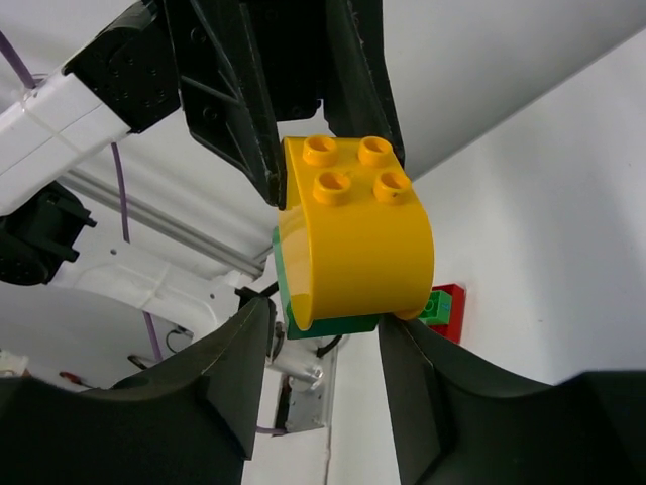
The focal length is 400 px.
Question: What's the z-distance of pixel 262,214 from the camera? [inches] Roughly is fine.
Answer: 34in, roughly.

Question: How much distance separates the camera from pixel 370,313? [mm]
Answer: Estimated at 104mm.

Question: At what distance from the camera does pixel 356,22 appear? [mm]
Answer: Roughly 136mm.

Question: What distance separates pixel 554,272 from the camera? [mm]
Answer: Pixel 554,272 sits about 370mm away.

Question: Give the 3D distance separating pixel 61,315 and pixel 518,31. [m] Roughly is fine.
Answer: It's about 1.72m.

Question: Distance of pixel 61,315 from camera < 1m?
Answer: No

